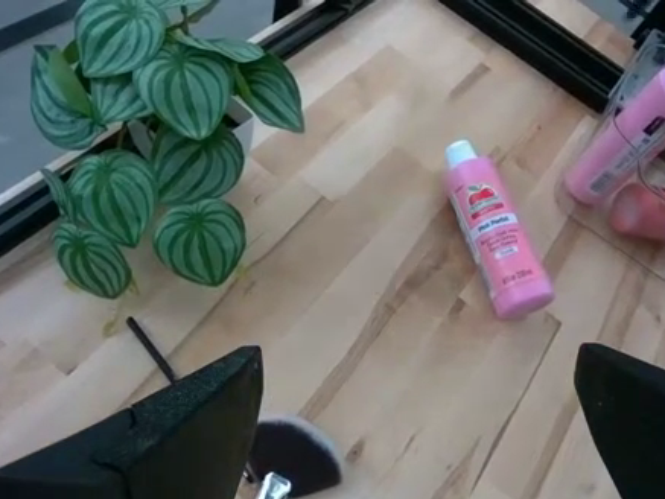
### Is the pink squeeze bottle more than 1 inch wide, edge to edge? Reply YES or NO.
YES.

### How far is the fan-tipped brush from me, looking through this camera, in inches?
12.4

### Find the distance between the pink squeeze bottle and the camera. Report lengths in inches.
15.5

### Using depth, how far is the fan-tipped brush at x=283, y=466 from the pink squeeze bottle at x=499, y=250, in inches?
8.9

